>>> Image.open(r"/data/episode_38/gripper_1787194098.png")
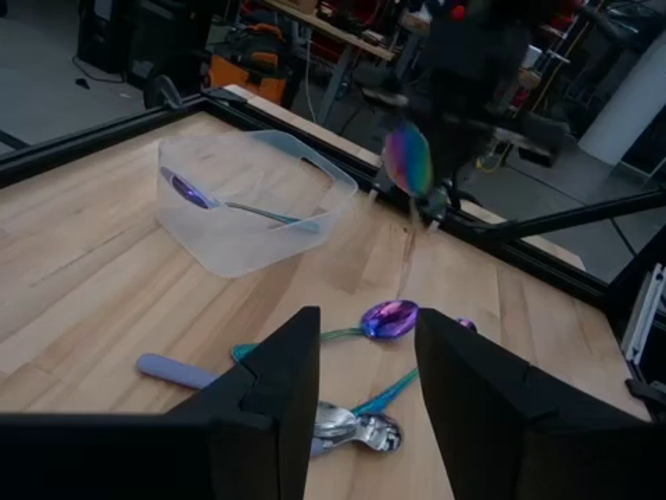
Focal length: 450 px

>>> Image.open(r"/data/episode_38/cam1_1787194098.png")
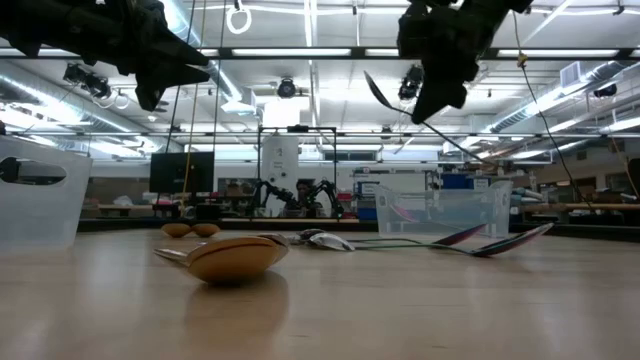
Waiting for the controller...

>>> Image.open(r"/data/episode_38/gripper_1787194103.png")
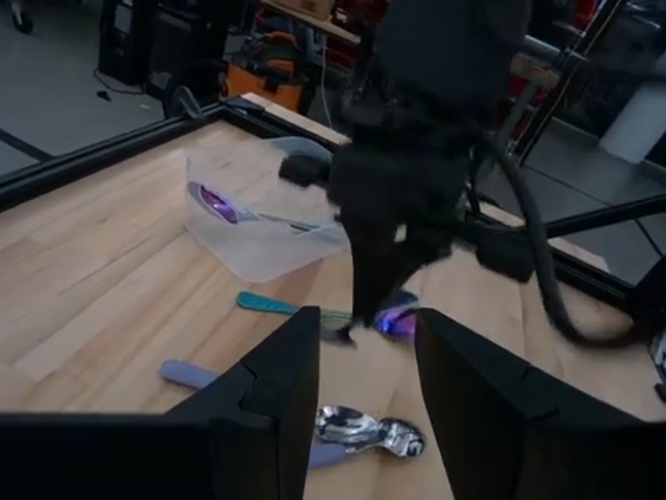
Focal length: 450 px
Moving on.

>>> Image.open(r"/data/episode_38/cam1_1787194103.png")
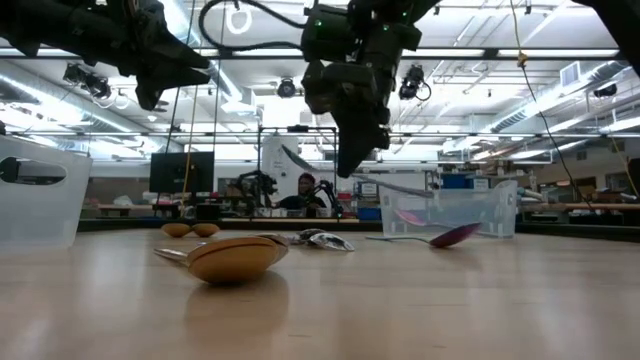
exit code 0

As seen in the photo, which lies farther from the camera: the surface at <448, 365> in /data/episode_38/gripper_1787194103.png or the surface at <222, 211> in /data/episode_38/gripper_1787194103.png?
surface at <222, 211> in /data/episode_38/gripper_1787194103.png

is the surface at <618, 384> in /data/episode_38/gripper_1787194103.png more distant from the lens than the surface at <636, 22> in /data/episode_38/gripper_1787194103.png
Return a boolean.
False

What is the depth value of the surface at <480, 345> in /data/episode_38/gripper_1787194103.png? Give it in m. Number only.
0.083

